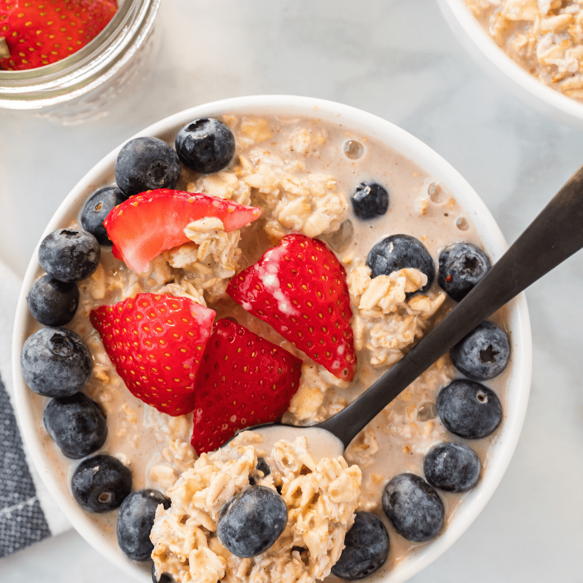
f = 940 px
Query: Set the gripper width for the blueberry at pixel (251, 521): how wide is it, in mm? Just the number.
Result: 16
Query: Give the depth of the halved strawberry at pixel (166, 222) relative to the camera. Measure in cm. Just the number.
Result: 22.3
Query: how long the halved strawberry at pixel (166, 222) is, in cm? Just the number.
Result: 3.6
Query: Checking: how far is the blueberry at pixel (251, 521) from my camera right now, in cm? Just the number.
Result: 20.4
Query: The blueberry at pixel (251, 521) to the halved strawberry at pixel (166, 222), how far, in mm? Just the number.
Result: 72
